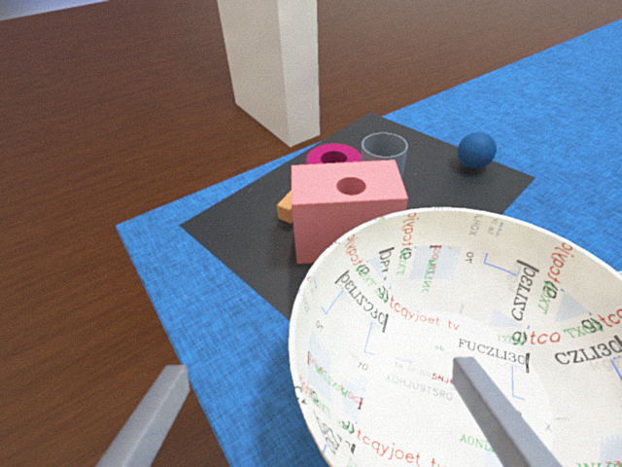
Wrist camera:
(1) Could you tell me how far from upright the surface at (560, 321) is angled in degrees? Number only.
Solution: 33
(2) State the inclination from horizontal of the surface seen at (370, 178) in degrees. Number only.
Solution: 0
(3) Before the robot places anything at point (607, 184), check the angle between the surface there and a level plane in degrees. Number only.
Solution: 0
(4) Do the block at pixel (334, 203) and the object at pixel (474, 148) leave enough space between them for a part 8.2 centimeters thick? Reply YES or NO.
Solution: YES
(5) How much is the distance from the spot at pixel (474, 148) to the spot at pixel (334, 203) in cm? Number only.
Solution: 21.7
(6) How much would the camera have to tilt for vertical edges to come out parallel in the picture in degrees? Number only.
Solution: 45
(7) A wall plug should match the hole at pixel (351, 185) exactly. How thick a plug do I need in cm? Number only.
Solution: 2.6
